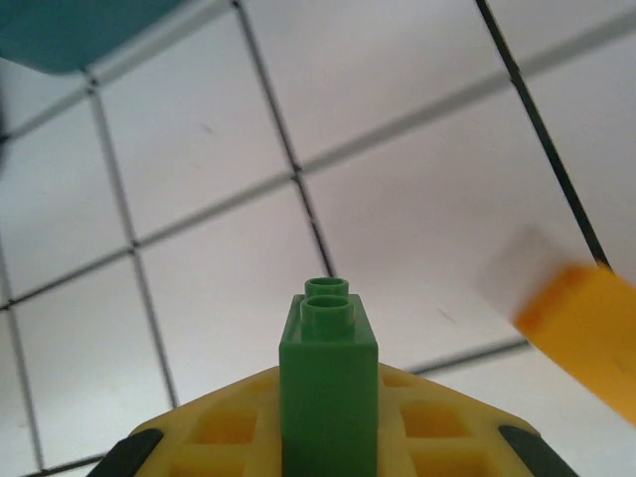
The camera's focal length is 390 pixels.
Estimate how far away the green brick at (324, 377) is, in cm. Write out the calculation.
Real size ≈ 1.5 cm
Endpoints: (280, 377), (379, 377)
Size in the image = 379 - 280 = 99 px
Distance = focal length * real size / size in the image = 390 * 1.5 / 99 = 5.9 cm
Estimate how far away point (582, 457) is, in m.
0.141
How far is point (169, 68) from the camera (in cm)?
21.0
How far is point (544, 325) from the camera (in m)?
0.122
